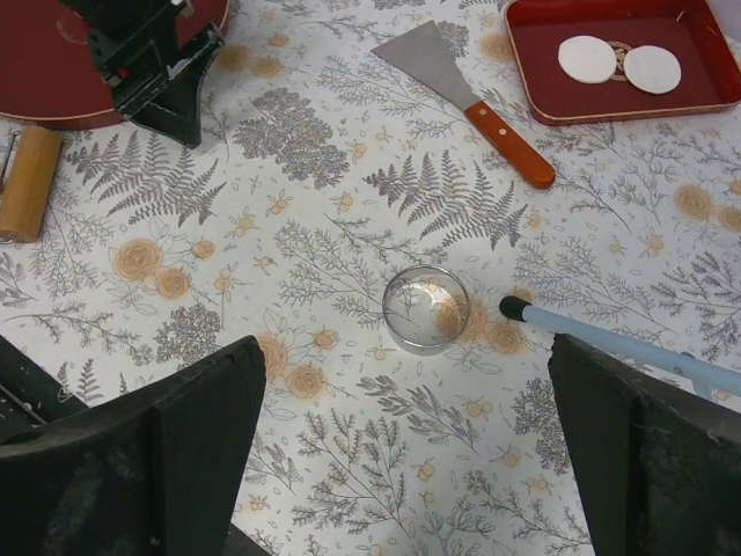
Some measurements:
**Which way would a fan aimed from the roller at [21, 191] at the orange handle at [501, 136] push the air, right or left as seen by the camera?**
right

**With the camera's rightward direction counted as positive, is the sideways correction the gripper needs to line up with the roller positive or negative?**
negative

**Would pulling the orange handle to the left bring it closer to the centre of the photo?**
yes

